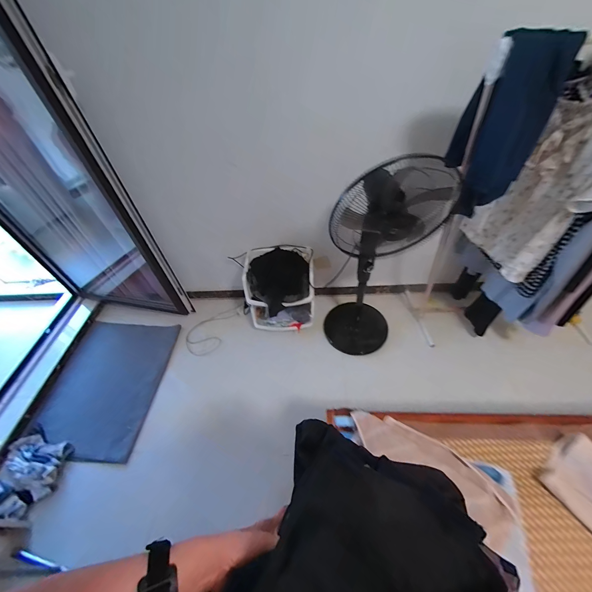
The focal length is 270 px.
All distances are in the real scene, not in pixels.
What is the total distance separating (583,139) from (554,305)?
62.6 centimetres

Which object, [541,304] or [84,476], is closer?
[541,304]

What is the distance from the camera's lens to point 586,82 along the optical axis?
32.26 inches

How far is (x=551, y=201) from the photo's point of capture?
0.95 m

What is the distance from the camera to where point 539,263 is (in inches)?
39.62

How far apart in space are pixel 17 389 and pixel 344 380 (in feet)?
6.72

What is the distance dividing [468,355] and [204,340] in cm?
164.9

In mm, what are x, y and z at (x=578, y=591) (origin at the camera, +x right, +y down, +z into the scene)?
(536, 562, 517)

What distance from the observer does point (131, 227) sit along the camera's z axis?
1.36 m

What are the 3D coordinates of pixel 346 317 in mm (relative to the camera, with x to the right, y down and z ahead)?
(313, 135, 1683)

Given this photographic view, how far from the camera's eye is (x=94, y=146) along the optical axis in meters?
0.97

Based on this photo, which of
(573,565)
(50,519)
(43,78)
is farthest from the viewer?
(50,519)

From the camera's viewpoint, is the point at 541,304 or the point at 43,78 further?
the point at 541,304

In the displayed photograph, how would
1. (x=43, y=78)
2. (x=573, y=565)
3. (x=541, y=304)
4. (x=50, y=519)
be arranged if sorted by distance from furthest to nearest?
(x=50, y=519) > (x=541, y=304) > (x=43, y=78) > (x=573, y=565)

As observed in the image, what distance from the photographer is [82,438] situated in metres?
1.48

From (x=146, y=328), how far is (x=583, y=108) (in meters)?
2.37

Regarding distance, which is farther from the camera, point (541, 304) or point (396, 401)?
point (396, 401)

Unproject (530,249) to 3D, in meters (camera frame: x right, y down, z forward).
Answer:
(0.865, -0.172, 1.005)

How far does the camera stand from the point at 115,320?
2.00 metres

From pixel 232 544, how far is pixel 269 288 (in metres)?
1.25

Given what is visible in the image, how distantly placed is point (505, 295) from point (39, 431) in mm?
2447

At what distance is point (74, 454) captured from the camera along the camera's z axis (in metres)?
1.39

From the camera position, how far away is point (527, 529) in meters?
0.57
